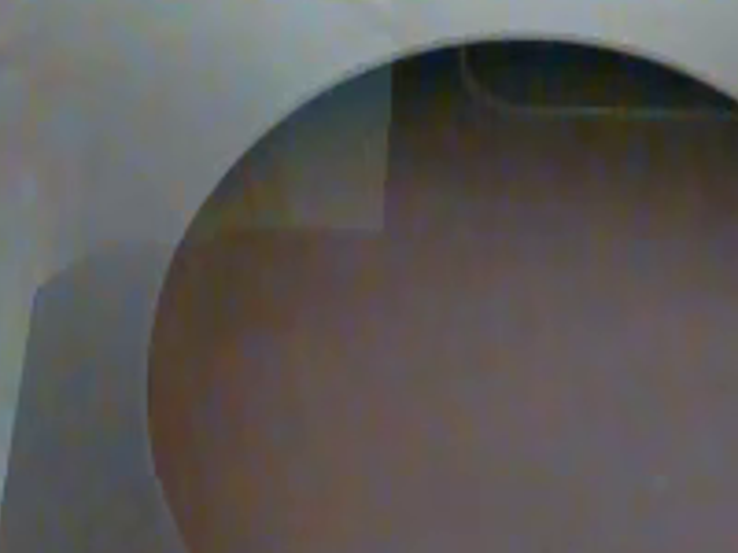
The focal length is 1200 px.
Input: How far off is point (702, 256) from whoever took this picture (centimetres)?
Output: approximately 7.3 cm
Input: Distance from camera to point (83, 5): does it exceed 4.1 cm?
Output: yes
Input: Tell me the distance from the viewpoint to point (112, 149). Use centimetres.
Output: approximately 7.7 cm
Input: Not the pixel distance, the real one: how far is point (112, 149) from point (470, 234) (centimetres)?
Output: approximately 2.2 cm
